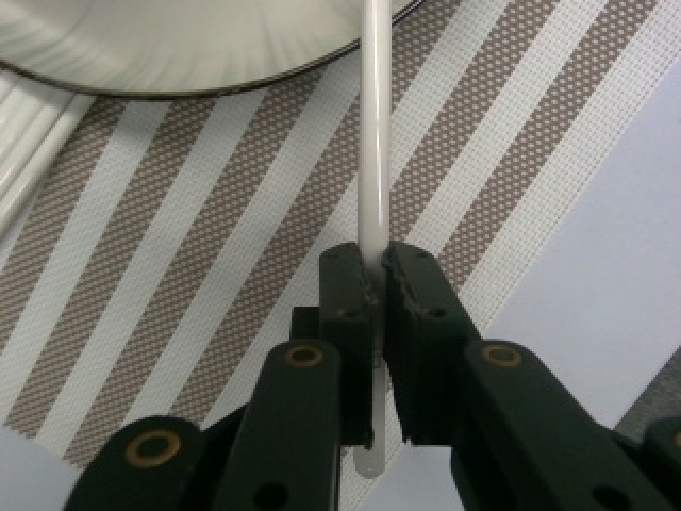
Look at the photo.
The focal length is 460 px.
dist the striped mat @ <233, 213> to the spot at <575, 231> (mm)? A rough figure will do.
103
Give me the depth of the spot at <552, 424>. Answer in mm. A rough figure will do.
56
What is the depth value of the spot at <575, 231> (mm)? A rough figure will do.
139
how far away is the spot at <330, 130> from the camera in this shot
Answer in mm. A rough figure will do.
134
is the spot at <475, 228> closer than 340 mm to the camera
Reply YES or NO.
YES
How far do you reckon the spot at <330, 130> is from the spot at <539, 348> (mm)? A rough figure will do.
93
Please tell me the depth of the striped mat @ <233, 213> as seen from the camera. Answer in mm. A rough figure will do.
139
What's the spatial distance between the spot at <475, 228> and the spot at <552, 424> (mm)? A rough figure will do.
89
